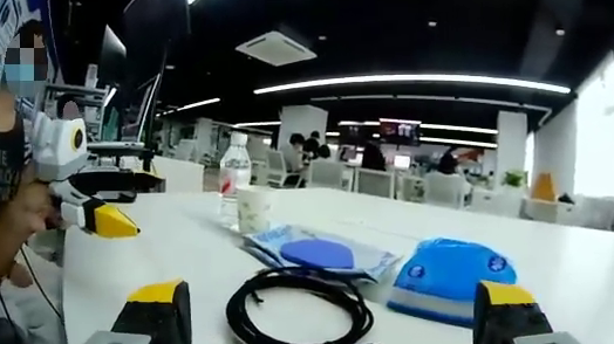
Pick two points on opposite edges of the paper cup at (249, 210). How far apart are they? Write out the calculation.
Physical span: about 5.4 cm
Edges: (238, 210), (270, 210)
Apparent span = 270 - 238 = 32 px
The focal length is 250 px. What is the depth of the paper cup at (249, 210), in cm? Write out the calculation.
Depth = focal length * physical span / apparent span = 250 * 5.4 / 32 = 42.2 cm
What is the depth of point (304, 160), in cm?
359.8
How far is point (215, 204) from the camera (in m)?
0.624
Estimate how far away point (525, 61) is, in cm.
273.7
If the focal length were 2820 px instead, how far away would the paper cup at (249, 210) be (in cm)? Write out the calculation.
Depth = focal length * physical span / apparent span = 2820 * 5.4 / 32 = 475.9 cm
